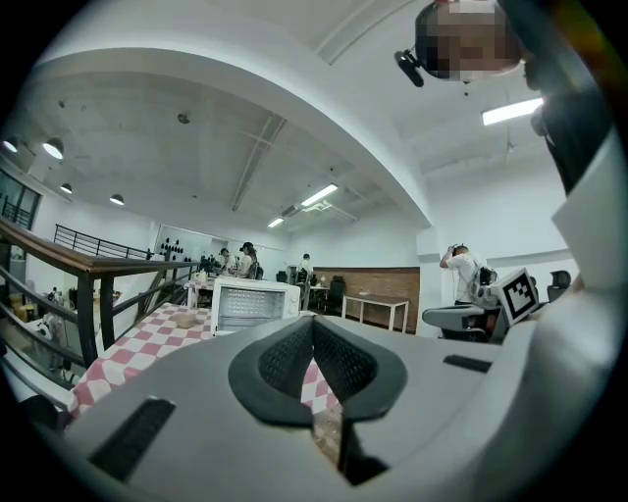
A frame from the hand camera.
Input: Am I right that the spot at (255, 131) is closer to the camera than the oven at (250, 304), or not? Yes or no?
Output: No.
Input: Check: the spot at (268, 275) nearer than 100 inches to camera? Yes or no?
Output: No.
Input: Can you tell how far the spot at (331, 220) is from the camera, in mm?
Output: About 5082 millimetres.
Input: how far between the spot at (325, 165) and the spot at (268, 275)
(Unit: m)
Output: About 5.049 metres.
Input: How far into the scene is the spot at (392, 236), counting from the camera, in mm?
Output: About 3241 millimetres.
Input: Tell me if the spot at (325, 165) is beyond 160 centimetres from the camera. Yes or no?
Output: Yes.
